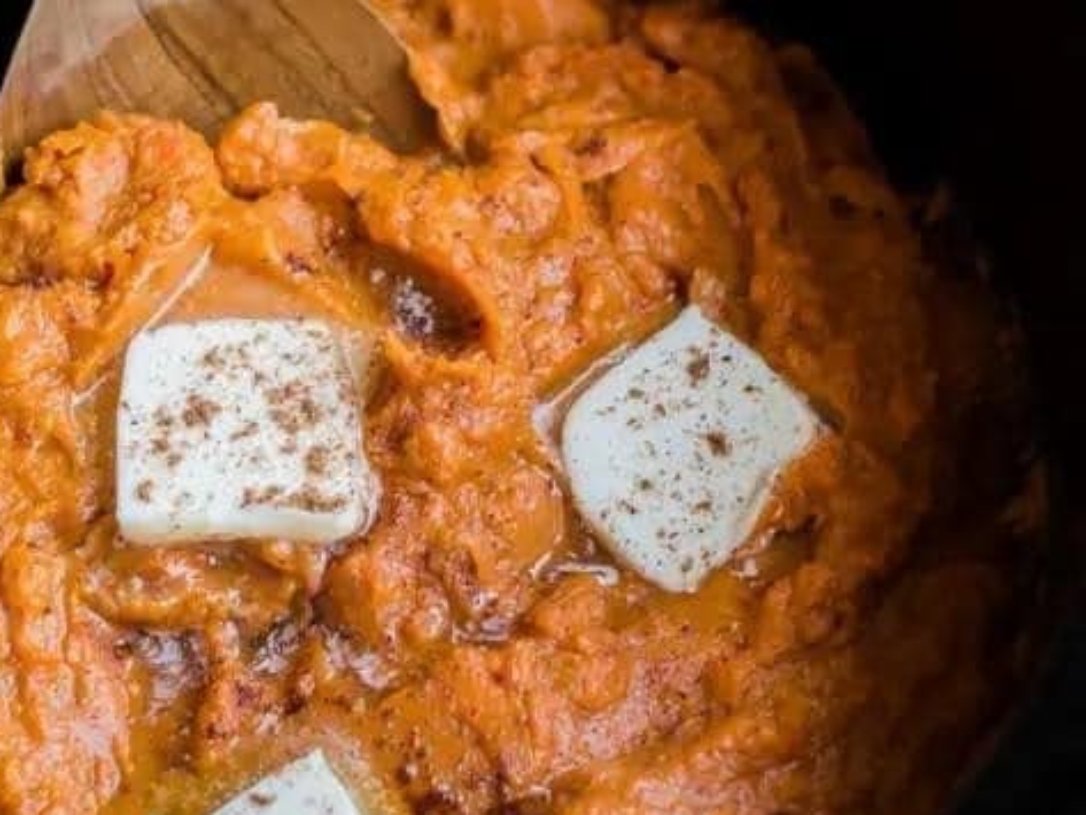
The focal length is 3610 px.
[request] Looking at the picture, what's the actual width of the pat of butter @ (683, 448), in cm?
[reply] ~3.1 cm.
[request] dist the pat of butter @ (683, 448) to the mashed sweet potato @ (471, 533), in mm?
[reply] ~33 mm.
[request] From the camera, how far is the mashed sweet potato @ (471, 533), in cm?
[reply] ~50.5 cm.
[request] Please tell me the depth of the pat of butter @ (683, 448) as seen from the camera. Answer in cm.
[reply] ~51.2 cm.
